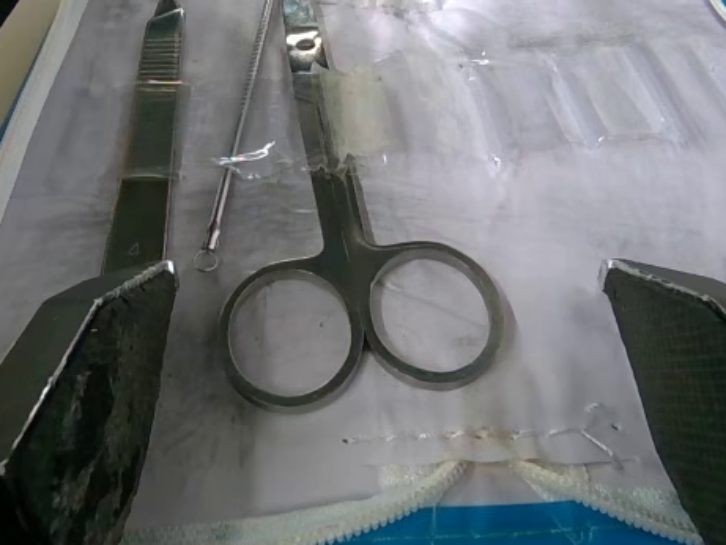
1. How far off is the scissors at pixel column 348, row 265 from whoever took this picture?
10 cm
2. Which is closer: the flat handle at pixel column 148, row 123, the spot at column 528, row 465?
the spot at column 528, row 465
3. Which is more close to camera, the spot at column 385, row 191 or the spot at column 514, row 468?
the spot at column 514, row 468
4. Quick one: depth of the spot at column 386, row 178?
11 cm
5. What's the extra depth of the spot at column 501, row 137 beyond the spot at column 687, row 429?
4 cm
6. please estimate depth for the thin probe at pixel column 248, row 92
13 cm
7. Next, the distance between the flat handle at pixel column 148, row 123 and the scissors at pixel column 348, row 265.
5 cm
8. what is distance of the spot at column 326, row 265 to the camera
10 cm
